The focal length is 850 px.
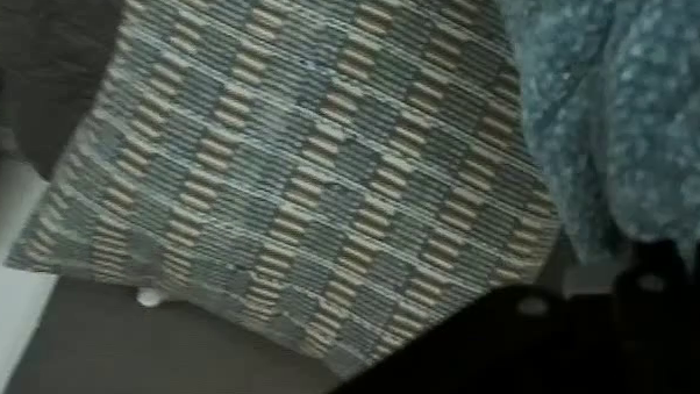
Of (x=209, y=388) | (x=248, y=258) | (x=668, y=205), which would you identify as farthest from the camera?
(x=209, y=388)

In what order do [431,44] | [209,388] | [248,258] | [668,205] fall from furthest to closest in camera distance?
[209,388] > [248,258] > [431,44] > [668,205]

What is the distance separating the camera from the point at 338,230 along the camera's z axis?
2.035 feet

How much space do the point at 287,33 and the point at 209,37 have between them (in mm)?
53

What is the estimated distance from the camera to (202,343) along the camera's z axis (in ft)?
2.54

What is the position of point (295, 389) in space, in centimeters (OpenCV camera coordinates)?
(-4.3, 16.6, 77.0)

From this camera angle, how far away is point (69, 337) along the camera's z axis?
809 mm

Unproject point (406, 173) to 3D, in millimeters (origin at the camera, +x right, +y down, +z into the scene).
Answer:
(40, -16, 598)

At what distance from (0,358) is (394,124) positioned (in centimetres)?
70.6

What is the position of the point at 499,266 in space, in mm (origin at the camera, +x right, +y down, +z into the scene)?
(106, 50, 602)

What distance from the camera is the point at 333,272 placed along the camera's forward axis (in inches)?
24.91

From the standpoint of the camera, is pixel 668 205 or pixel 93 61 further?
pixel 93 61

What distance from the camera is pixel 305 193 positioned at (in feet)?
2.02

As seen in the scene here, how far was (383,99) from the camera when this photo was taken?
584mm

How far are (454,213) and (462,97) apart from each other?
0.08 m

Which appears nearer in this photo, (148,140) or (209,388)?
(148,140)

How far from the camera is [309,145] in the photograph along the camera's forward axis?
23.71 inches

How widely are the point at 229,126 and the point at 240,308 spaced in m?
0.15

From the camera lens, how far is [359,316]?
2.110 ft

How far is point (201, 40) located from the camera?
0.59m

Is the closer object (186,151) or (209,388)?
(186,151)

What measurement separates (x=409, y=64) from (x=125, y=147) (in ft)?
0.70

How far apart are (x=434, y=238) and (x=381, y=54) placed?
13.4 centimetres
